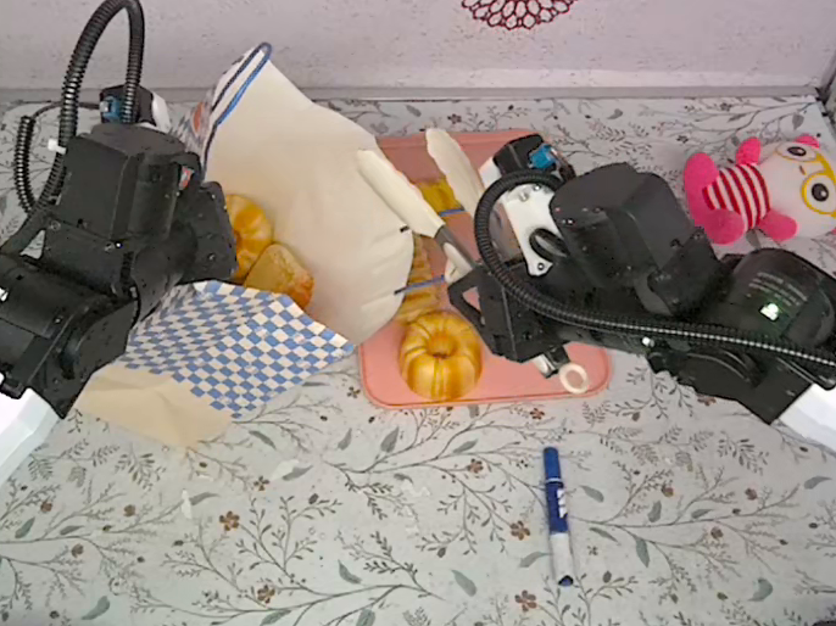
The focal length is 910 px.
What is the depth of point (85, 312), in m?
0.49
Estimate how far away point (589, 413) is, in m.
0.95
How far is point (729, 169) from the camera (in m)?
1.07
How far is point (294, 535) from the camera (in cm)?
86.8
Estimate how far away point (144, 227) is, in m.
0.54
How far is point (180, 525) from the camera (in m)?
0.87
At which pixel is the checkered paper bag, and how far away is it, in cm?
(195, 358), 80.7 cm
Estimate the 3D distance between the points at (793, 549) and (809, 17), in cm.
68.2
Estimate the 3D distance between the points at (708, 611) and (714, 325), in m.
0.48
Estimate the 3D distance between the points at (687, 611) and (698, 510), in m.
0.10
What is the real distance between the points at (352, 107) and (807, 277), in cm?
80.0
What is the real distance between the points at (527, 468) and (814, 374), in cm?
50.1
